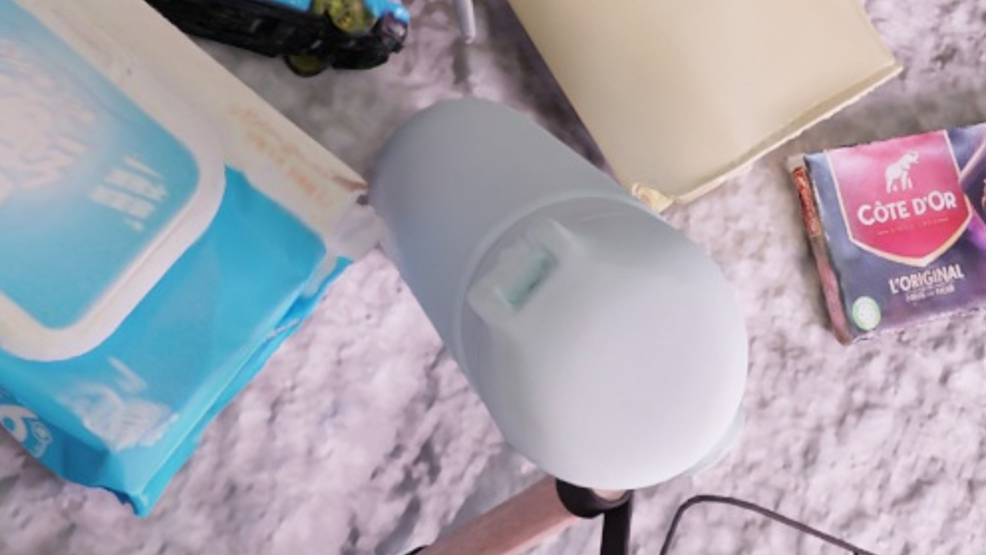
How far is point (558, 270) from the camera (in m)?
0.478
